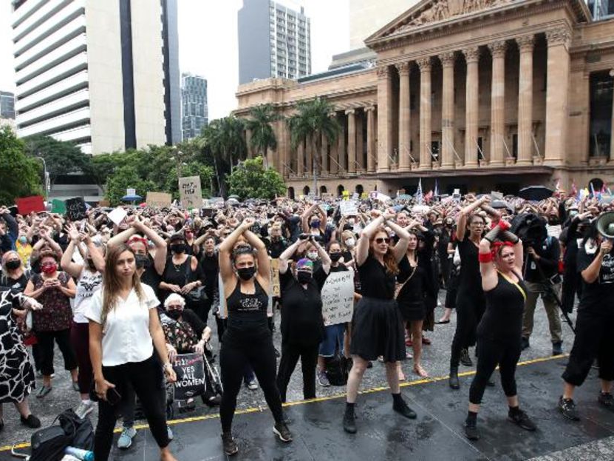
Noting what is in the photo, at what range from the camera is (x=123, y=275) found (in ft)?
12.5

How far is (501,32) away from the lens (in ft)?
130

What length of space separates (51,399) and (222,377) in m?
2.98

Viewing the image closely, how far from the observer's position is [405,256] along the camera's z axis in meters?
6.00

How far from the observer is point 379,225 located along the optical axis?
475 cm

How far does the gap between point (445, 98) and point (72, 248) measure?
43.3 m

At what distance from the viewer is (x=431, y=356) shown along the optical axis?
23.0 ft

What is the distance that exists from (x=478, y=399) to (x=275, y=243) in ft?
16.0

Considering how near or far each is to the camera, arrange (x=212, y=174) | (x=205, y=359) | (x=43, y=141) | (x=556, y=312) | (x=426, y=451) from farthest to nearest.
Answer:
(x=43, y=141)
(x=212, y=174)
(x=556, y=312)
(x=205, y=359)
(x=426, y=451)

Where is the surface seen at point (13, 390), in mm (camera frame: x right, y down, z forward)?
(-3021, 1647, 4868)

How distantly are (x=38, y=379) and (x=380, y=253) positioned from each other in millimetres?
5141

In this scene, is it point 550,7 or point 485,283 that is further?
point 550,7

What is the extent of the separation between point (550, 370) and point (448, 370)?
1327 millimetres

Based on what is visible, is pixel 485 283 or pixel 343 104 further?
pixel 343 104

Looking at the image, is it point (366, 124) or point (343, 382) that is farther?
point (366, 124)

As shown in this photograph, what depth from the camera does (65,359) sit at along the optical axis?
6.00 meters

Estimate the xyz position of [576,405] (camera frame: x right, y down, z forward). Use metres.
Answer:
(3.02, 1.95, 5.05)

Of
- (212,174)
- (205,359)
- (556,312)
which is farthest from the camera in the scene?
(212,174)

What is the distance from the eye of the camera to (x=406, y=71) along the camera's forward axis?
4596 cm

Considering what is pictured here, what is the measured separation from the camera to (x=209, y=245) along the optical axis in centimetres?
772

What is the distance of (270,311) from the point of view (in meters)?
6.44

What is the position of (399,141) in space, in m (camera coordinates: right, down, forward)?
(9.67, -9.24, 47.72)

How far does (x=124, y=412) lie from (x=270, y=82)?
62.0m
